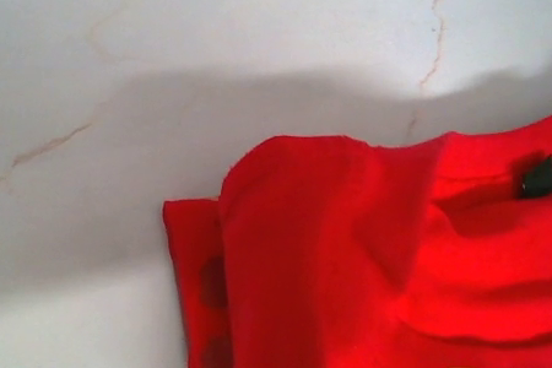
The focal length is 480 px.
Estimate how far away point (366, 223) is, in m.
0.129
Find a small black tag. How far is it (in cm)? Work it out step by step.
Position in the image: (541, 182)
Endpoints: (539, 163), (539, 196)
Span in the image = 196 - 163 = 33 px
Real span: about 1.2 cm
Distance from the camera = focal length * real span / span in the image = 480 * 1.2 / 33 = 17.5 cm
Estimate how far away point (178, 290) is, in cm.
15.5
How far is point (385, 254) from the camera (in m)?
0.128
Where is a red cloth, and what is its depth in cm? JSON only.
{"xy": [380, 268], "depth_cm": 12.7}
